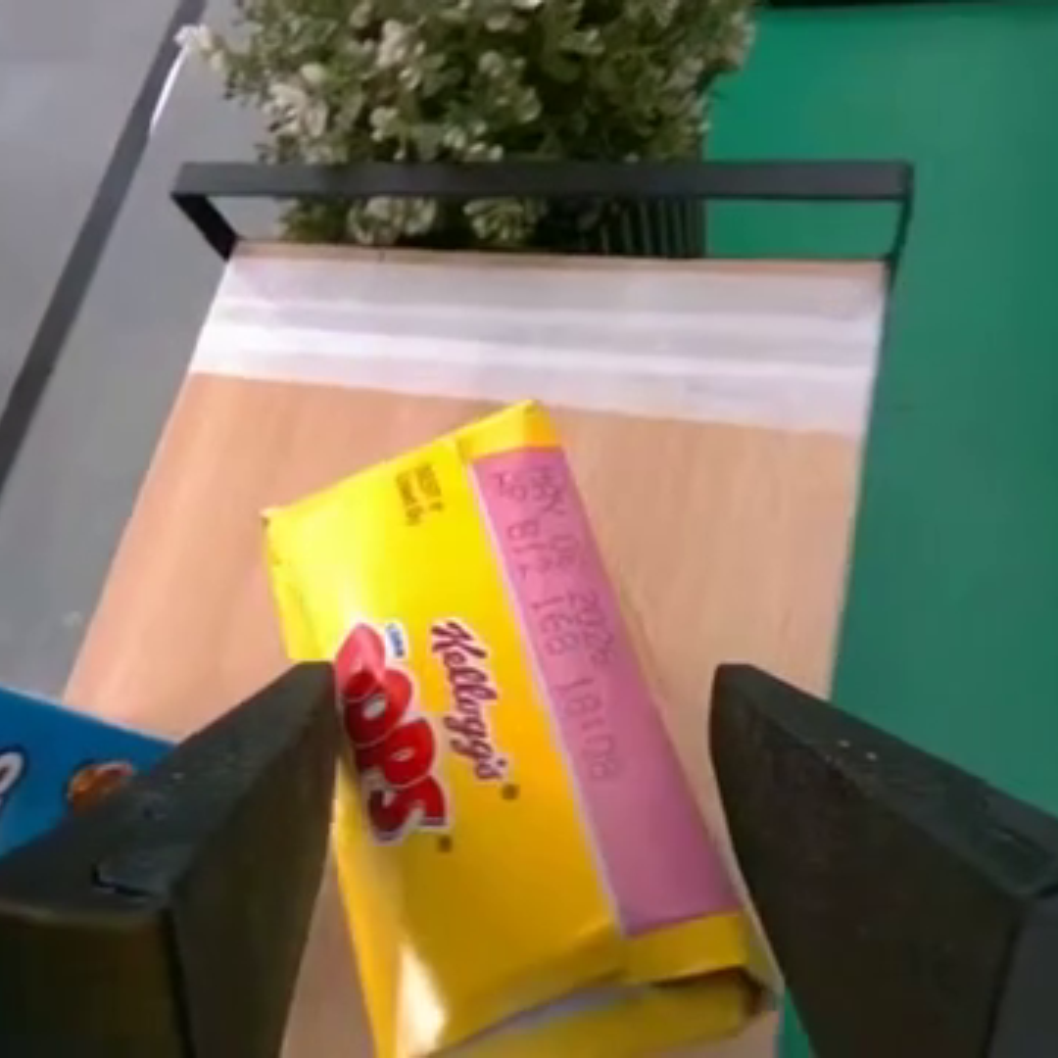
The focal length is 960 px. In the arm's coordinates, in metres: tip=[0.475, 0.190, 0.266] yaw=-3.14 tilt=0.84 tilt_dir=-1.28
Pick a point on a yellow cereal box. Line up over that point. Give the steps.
Yellow cereal box: at (492, 721)
Spot straight below the gripper: (528, 703)
Offset right in the image ≈ -0.002 m
Offset up in the image ≈ -0.004 m
Image right, in the arm's axes = (cos(yaw), sin(yaw)) = (cos(-3.14), sin(-3.14)) = (-1.000, -0.002)
Image up, in the arm's axes = (-sin(yaw), cos(yaw)) = (0.002, -1.000)
Move = offset right × image right + offset up × image up = -0.002 × (-1.000, -0.002) + (-0.004) × (0.002, -1.000) = (0.002, 0.004) m
Goal = tip + move = (0.475, 0.190) + (0.002, 0.004) = (0.477, 0.194) m
Distance to move = √(0.002² + 0.004²) = 0.004 m
Lined up before the move (within 0.02 m)? 0.004 < 0.02, so yes
